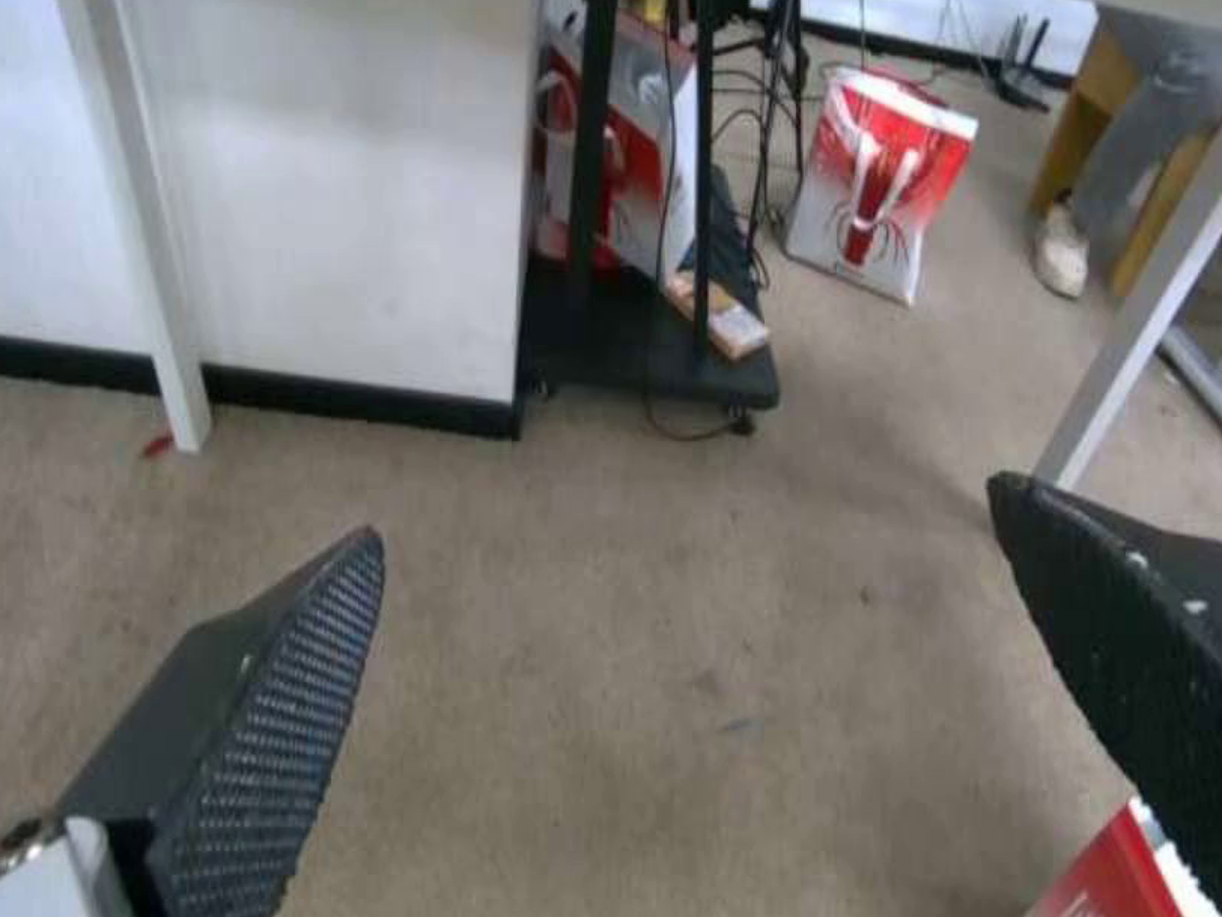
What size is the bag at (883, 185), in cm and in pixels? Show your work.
Actual size ≈ 26.5 cm
Opposite edges: (809, 158), (939, 205)
Size in pixels = sqrt((939 - 809)^2 + (205 - 158)^2) = 138 px
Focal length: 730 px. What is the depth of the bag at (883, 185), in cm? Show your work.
Distance from the camera = focal length * actual size / size in pixels = 730 * 26.5 / 138 = 140.2 cm
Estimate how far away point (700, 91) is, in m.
0.98
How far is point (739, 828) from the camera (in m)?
0.78
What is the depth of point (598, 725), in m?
0.82
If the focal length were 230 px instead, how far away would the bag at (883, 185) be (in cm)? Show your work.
Distance from the camera = focal length * actual size / size in pixels = 230 * 26.5 / 138 = 44.2 cm
